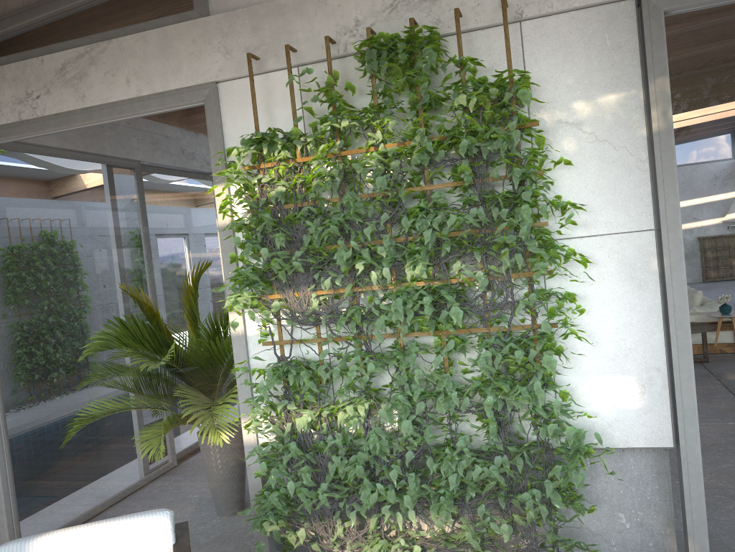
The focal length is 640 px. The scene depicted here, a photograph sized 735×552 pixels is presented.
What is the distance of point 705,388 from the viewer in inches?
106

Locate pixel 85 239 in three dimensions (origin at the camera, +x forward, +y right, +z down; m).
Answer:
(3.57, -1.58, -0.20)

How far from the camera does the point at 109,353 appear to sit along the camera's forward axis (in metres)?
3.58

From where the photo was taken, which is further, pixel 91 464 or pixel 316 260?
pixel 91 464

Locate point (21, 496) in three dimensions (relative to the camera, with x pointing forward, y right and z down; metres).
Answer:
(3.84, -2.08, 1.33)

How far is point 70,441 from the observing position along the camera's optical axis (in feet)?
12.2

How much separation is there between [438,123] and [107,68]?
1.81 meters

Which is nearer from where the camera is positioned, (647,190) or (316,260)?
(647,190)

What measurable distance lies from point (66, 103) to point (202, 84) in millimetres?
839

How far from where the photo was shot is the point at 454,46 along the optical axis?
2.88m

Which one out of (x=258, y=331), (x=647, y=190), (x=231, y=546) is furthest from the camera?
(x=231, y=546)

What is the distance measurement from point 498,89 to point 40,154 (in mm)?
2597

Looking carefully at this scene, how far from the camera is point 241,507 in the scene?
134 inches

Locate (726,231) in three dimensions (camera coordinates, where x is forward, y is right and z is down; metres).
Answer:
(2.64, 1.48, -0.19)

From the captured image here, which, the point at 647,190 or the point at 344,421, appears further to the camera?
the point at 344,421

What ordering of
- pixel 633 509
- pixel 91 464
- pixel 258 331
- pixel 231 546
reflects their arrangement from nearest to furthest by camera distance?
1. pixel 633 509
2. pixel 258 331
3. pixel 231 546
4. pixel 91 464

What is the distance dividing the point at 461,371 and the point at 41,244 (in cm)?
251

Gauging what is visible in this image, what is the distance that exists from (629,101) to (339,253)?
1.40 metres

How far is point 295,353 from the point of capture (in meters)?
3.22

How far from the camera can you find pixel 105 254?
3541 mm

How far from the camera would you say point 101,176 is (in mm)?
3512

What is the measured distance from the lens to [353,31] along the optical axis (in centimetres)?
298

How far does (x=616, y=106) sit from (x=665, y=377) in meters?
1.18
